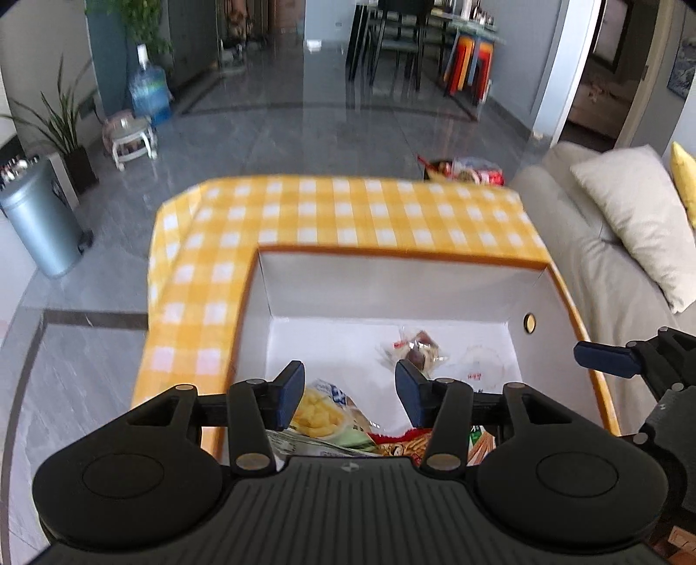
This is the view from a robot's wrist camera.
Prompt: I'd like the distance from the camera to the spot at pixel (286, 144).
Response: 149.9cm or so.

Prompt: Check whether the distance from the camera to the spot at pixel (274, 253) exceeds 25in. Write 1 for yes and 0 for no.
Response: 0

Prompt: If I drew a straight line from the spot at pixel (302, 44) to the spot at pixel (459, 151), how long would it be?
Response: Around 339.9cm, point to point.

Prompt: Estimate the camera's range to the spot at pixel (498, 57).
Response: The spot at pixel (498, 57) sits about 199.5cm away.

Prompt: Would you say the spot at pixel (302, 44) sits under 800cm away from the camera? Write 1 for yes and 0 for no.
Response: 1

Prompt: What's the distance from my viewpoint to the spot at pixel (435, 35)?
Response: The depth is 237.4cm.

